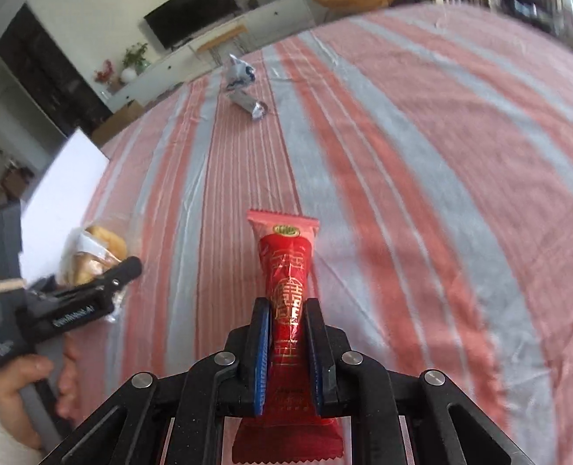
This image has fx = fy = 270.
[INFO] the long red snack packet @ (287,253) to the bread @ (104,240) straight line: 179 millimeters
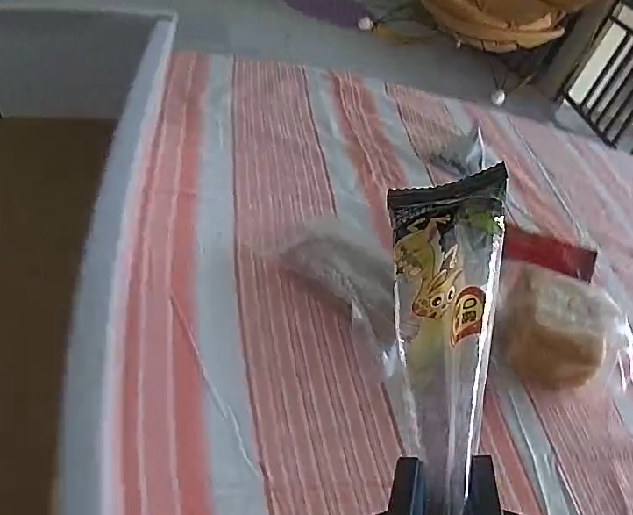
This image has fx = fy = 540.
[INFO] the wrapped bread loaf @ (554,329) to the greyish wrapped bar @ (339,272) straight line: 155 millimeters
